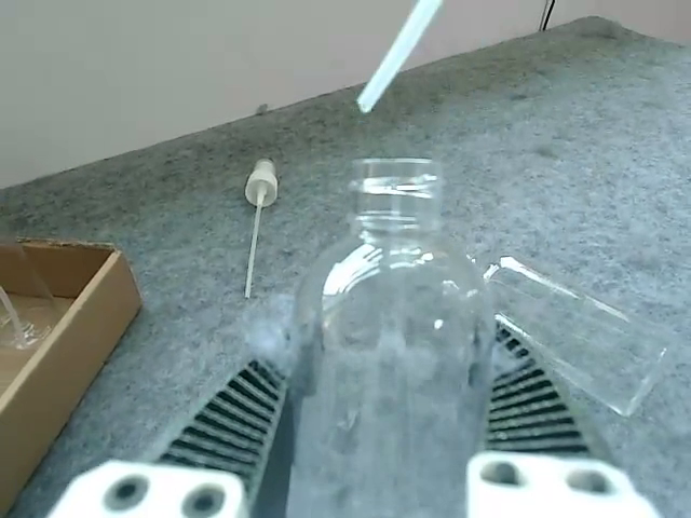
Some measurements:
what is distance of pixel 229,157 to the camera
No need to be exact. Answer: Its depth is about 16 in.
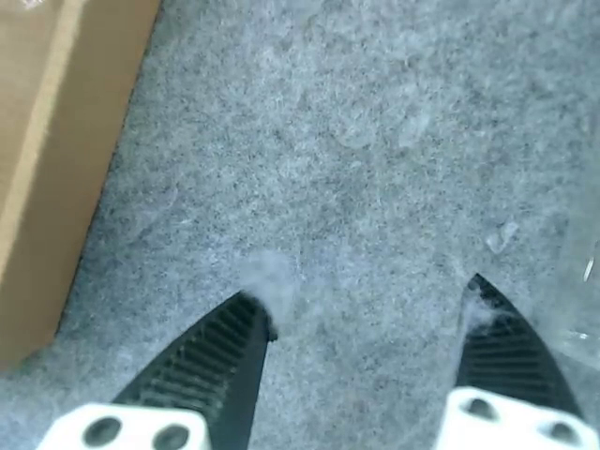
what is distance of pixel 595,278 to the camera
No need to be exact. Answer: Its depth is about 5 in.
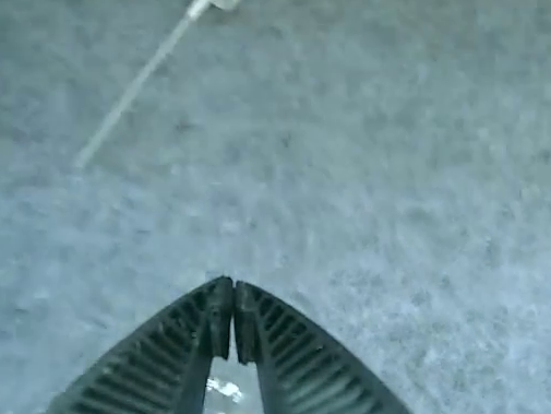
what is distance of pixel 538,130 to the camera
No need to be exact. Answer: Its depth is about 9 in.
